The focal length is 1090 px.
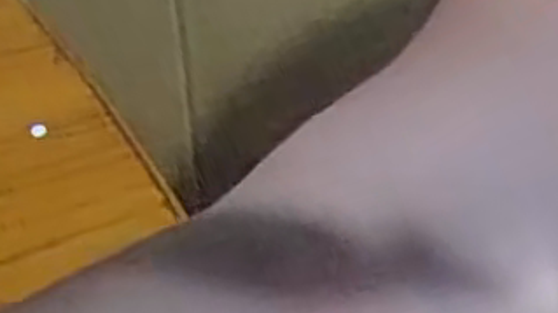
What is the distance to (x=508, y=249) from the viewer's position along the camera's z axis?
228 millimetres

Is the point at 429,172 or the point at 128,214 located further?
the point at 128,214

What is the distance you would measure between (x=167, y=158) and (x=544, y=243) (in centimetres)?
38.6

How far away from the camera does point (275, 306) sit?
0.573 ft

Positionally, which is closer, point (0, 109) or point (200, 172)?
point (0, 109)

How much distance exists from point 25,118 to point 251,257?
0.208m

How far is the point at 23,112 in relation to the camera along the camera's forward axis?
37.2cm

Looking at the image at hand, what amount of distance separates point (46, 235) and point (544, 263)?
17.2cm

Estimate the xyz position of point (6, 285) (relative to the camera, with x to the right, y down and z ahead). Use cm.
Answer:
(-8.4, 4.0, 33.7)

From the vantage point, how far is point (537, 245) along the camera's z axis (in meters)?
0.235

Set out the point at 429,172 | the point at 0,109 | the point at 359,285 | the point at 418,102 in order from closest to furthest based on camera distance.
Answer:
the point at 359,285, the point at 429,172, the point at 418,102, the point at 0,109

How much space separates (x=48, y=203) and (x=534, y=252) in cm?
17.6

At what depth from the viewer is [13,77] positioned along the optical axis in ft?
1.256

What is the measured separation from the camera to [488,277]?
0.222 meters

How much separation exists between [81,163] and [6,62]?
0.177 ft

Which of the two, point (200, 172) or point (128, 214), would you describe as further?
point (200, 172)

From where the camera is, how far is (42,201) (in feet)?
1.161

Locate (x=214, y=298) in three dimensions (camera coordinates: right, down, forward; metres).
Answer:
(-0.010, 0.022, 0.172)

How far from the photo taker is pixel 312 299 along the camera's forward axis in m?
0.181

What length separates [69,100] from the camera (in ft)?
1.225

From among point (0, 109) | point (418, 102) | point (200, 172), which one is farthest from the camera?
point (200, 172)

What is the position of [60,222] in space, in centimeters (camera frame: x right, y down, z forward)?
(-7.0, 2.1, 34.9)

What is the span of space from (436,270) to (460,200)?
0.079 ft
